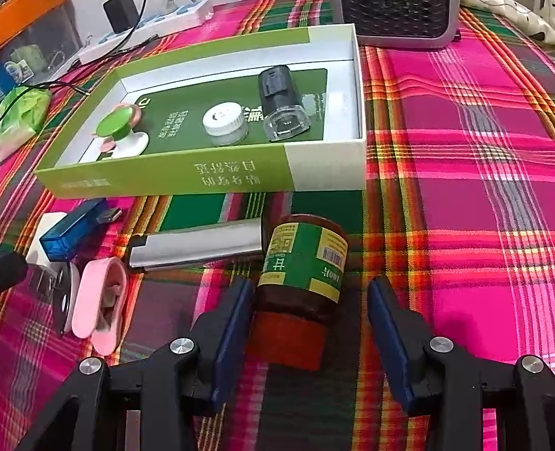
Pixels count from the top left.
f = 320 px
Determine whether point (184, 39) or point (489, 81) is closer to the camera. Answer: point (489, 81)
Determine whether point (247, 297) or point (401, 225) is closer to the camera. Answer: point (247, 297)
What is the Euclidean distance between point (241, 245) and point (489, 81)? Roughly is fine. Answer: about 229 mm
Can you tell how far point (159, 294) is from the camera? Roughly is fine. Answer: about 151 mm
